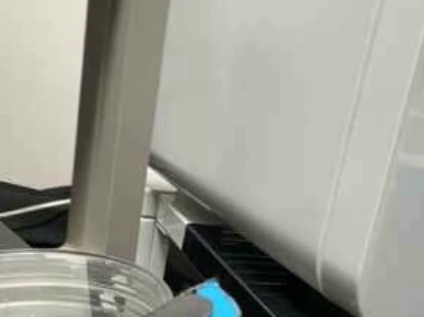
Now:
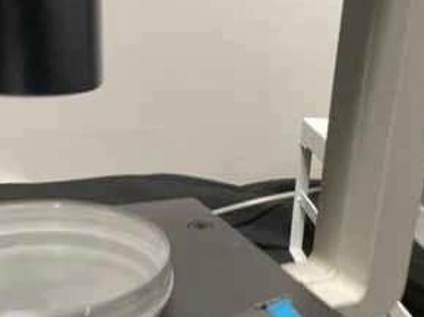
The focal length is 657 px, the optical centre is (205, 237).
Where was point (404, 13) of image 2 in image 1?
[118, 59]
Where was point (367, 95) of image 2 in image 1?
[97, 117]
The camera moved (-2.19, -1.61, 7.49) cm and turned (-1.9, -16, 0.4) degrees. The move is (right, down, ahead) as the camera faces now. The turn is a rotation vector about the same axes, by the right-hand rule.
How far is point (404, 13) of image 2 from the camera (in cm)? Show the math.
Match in image 1: (118, 59)
Lens distortion: small
Without the rotation = (118, 59) rotated by (1.9, 16, -0.4) degrees = (301, 35)
Disparity in x = 301 - 404 = -103 px
Pixels from centre = 301 - 205 = 96 px
Depth = (focal length * move right - pixels from centre * move ahead) / disparity = (657 * (-2.19) - 96 * 7.49) / (-103) = (-1438.83 - 719.04) / (-103) = -2157.87 / (-103) = 21.0 cm
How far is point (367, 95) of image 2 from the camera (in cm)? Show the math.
Match in image 1: (97, 117)
Lens distortion: small
Without the rotation = (97, 117) rotated by (1.9, 16, -0.4) degrees = (281, 95)
Disparity in x = 281 - 367 = -86 px
Pixels from centre = 281 - 205 = 76 px
Depth = (focal length * move right - pixels from centre * move ahead) / disparity = (657 * (-2.19) - 76 * 7.49) / (-86) = (-1438.83 - 569.24) / (-86) = -2008.07 / (-86) = 23.3 cm
